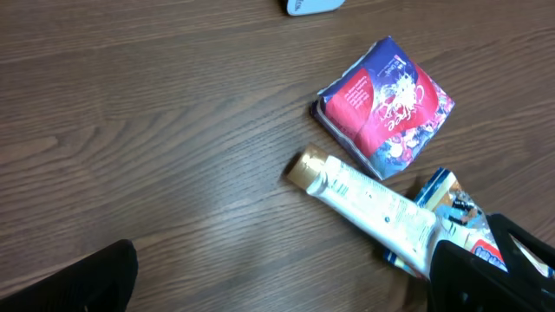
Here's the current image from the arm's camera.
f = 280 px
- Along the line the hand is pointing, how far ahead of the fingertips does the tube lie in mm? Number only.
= 163
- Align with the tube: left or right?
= right
